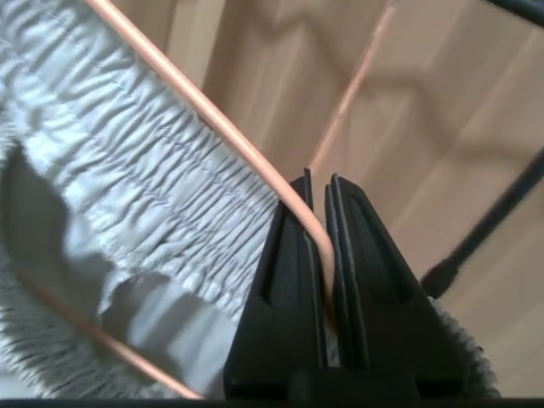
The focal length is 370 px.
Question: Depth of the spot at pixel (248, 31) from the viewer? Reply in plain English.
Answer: Seen from the camera, the spot at pixel (248, 31) lies at a depth of 24.8 in.

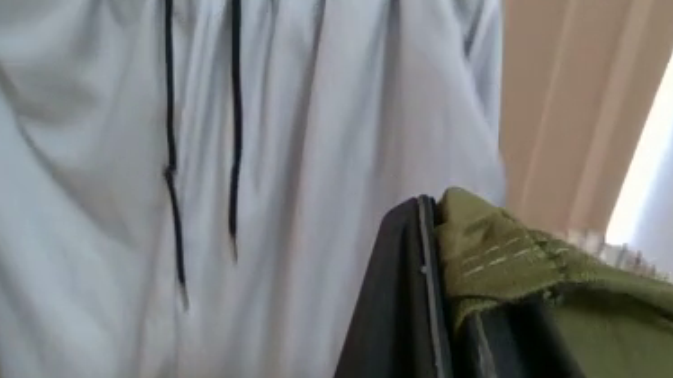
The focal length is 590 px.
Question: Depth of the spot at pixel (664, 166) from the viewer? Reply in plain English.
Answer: Seen from the camera, the spot at pixel (664, 166) lies at a depth of 49.4 in.

